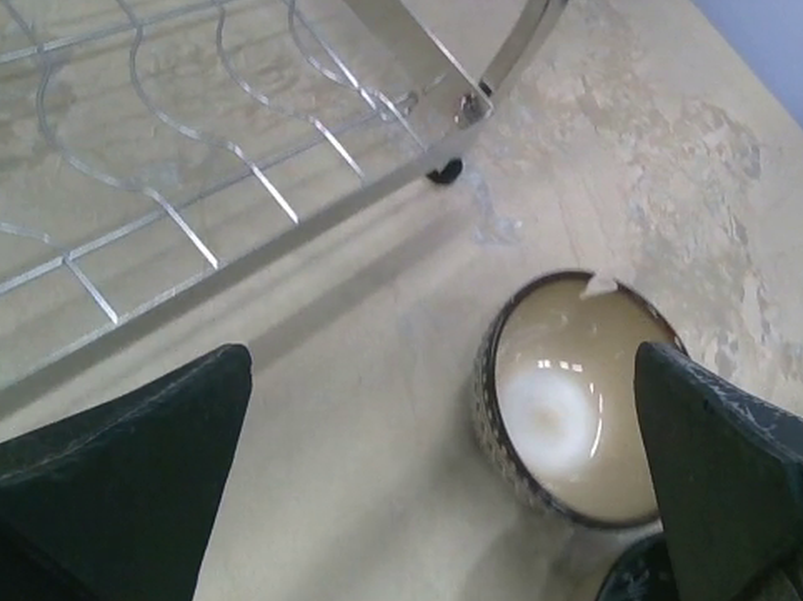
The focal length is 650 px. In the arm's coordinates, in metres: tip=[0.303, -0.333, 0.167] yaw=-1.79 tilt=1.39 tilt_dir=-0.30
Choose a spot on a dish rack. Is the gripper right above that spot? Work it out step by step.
Dish rack: at (180, 77)
Going straight down, the gripper lands at: (300, 482)
Gap right in the image ≈ -0.087 m
Gap up in the image ≈ 0.184 m
Image right, in the arm's axes = (cos(yaw), sin(yaw)) = (cos(-1.79), sin(-1.79)) = (-0.217, -0.976)
Image up, in the arm's axes = (-sin(yaw), cos(yaw)) = (0.976, -0.217)
Move = gap right · image right + gap up · image up = -0.087 · (-0.217, -0.976) + 0.184 · (0.976, -0.217) = (0.198, 0.045) m
Goal = tip + move = (0.303, -0.333) + (0.198, 0.045) = (0.501, -0.288) m
Length of the move = √(0.198² + 0.045²) = 0.203 m
Lined up (within 0.02 m)? 0.203 ≥ 0.02, so no
